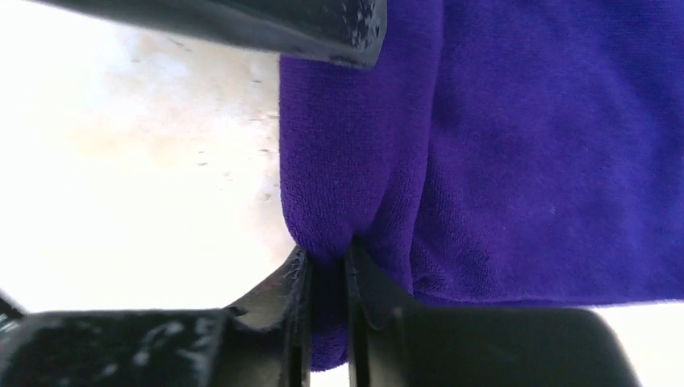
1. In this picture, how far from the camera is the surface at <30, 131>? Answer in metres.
Approx. 0.139 metres.
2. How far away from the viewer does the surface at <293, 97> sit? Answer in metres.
Approx. 0.117 metres.
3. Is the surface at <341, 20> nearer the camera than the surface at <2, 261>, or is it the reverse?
The surface at <341, 20>.
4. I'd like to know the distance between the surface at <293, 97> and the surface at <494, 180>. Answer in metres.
Approx. 0.094 metres.
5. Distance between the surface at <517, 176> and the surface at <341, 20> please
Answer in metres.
Approx. 0.116 metres.
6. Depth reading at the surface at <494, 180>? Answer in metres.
Approx. 0.152 metres.
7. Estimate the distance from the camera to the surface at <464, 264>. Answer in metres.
Approx. 0.154 metres.
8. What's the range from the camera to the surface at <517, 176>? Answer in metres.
Approx. 0.152 metres.
